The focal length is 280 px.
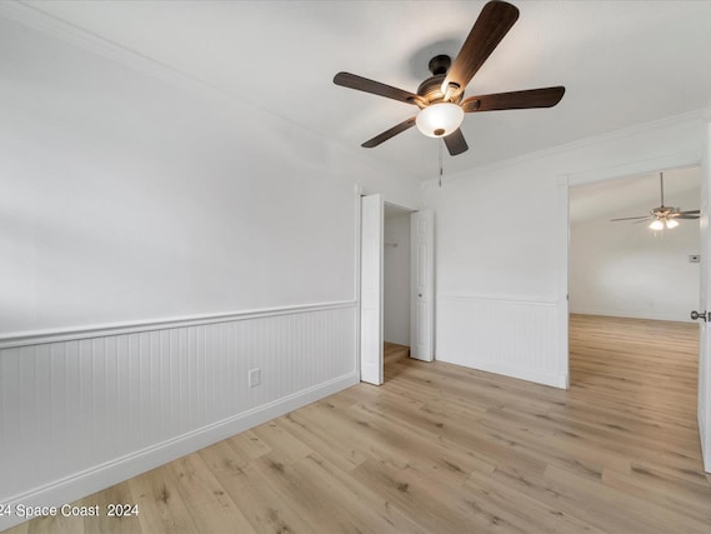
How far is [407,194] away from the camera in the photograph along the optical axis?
392cm

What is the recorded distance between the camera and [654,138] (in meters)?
2.45

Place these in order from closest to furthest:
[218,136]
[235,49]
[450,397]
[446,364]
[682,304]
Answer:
[235,49], [218,136], [450,397], [446,364], [682,304]

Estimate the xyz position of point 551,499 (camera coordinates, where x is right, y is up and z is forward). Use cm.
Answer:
(108, -127, 150)

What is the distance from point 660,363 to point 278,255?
16.8 feet

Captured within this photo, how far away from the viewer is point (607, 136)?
8.72ft

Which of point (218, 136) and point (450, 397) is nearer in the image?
point (218, 136)

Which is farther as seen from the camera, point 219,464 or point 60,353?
point 219,464

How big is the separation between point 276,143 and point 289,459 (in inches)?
96.2

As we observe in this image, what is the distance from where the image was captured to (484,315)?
354cm

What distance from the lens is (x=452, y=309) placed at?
12.6 ft

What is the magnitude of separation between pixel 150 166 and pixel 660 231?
34.7ft

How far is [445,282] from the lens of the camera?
12.9 ft

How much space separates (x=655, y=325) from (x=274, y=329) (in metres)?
8.44

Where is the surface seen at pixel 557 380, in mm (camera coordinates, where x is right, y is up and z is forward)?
(2164, -1210, 2930)

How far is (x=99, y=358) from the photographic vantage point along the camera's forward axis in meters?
1.70

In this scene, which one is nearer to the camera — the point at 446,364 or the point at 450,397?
the point at 450,397

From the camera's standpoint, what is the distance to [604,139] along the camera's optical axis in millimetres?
2684

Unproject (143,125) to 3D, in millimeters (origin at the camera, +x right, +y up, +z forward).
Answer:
(-1341, 897, 1860)

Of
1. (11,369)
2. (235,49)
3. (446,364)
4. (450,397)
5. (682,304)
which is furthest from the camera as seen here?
(682,304)

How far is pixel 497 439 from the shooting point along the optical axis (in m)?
2.05

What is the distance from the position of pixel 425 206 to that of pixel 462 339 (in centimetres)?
195

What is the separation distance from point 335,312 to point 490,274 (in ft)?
6.65
